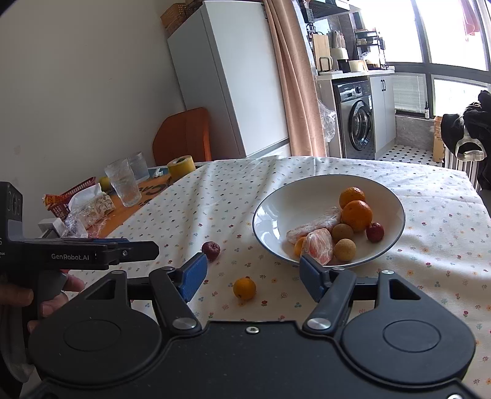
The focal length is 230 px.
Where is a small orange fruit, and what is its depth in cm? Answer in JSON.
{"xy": [244, 288], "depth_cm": 24.0}
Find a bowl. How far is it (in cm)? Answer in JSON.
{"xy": [267, 211], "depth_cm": 34.3}
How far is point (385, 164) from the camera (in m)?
0.450
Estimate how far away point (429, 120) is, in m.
1.854
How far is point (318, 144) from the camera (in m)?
1.367
